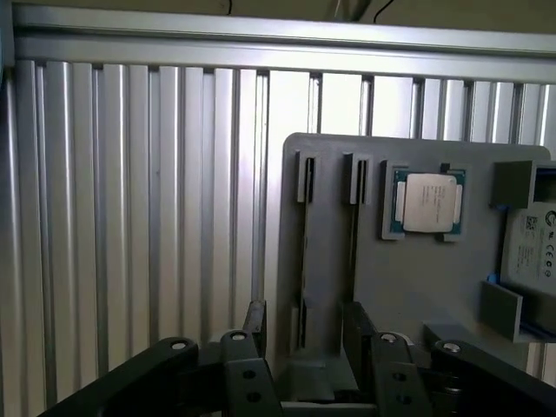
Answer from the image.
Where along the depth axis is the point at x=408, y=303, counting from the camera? It's roughly 26.6 cm from the lens.
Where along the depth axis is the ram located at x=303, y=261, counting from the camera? It's roughly 25.5 cm from the lens.
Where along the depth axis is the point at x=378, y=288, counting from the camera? It's roughly 26.3 cm from the lens.
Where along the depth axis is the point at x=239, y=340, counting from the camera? It's roughly 10.3 cm from the lens.
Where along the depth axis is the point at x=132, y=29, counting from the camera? It's roughly 24.4 cm from the lens.
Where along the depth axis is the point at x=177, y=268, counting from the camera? It's roughly 26.2 cm from the lens.
